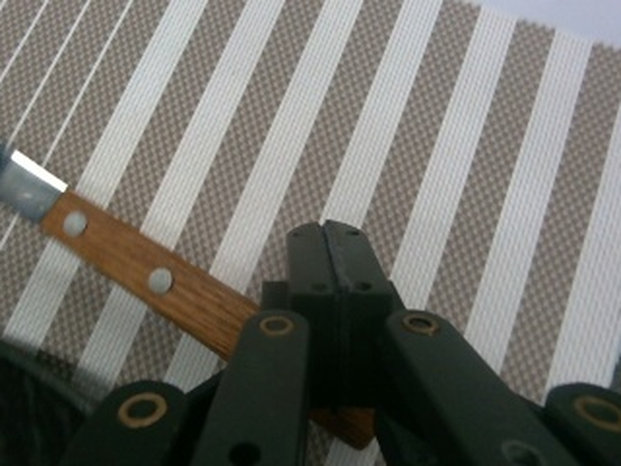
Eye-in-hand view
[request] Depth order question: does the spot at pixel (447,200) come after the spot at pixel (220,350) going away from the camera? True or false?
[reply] True
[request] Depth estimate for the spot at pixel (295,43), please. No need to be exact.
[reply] 0.13 metres
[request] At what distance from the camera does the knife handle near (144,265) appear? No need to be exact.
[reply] 0.10 metres
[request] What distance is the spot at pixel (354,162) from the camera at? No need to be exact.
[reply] 0.12 metres
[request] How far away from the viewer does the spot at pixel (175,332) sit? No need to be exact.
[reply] 0.11 metres
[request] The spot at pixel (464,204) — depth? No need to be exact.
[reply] 0.12 metres
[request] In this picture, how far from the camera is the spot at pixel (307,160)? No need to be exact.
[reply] 0.12 metres
